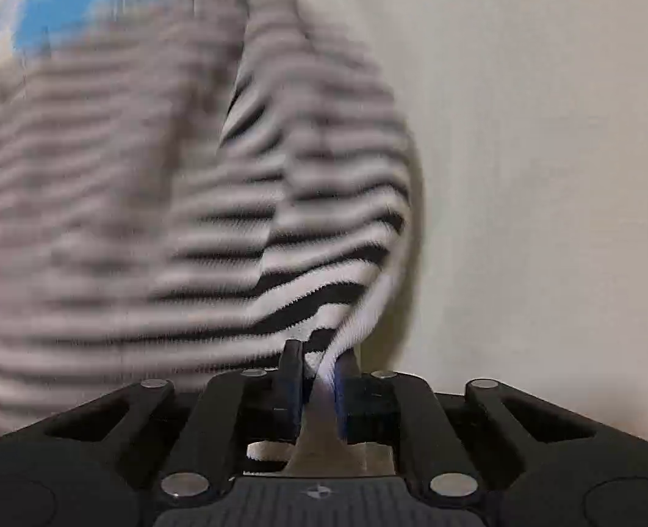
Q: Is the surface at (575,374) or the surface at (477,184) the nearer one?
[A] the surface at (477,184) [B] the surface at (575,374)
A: [B] the surface at (575,374)
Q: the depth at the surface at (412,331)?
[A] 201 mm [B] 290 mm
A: [A] 201 mm
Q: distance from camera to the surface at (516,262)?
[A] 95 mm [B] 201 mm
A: [B] 201 mm
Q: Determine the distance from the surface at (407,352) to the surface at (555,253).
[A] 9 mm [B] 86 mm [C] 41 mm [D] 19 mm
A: [B] 86 mm
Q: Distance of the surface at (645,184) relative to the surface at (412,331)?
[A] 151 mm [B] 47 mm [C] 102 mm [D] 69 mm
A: [A] 151 mm
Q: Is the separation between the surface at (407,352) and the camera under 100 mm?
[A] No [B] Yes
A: [A] No
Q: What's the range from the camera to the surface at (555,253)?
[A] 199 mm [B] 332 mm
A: [A] 199 mm
